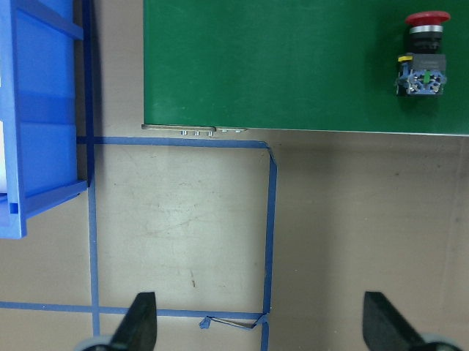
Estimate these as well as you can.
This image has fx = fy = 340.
Q: Relative to the gripper, where exactly is the red button at pixel (429, 17): left/right, above/below, ahead/behind?
A: 16.9 cm to the right, 18.9 cm up, 18.4 cm forward
